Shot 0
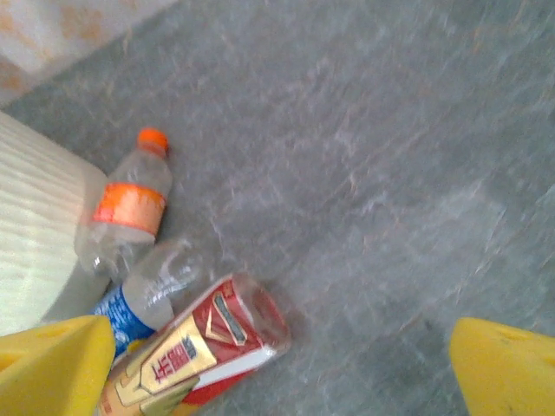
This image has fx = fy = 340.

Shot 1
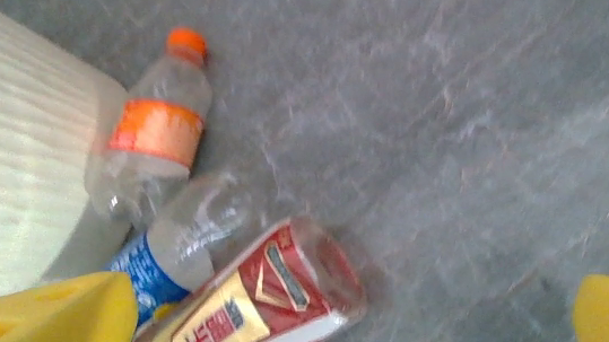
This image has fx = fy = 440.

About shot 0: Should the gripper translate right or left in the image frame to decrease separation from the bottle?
left

